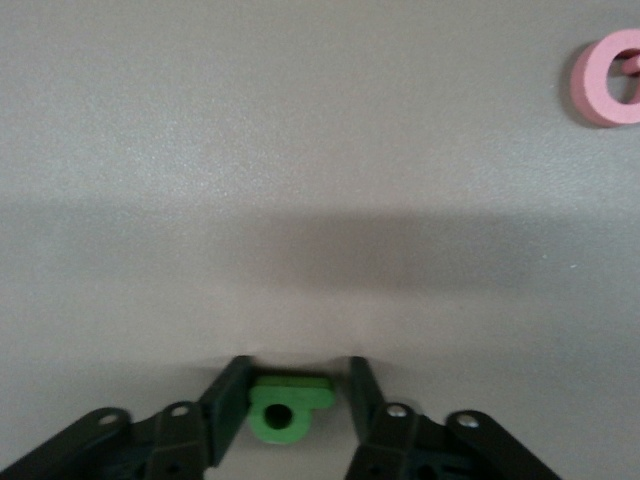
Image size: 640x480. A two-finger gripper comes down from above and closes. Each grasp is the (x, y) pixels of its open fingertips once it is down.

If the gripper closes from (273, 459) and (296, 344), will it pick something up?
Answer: Yes

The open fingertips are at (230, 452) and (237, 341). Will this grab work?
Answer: No

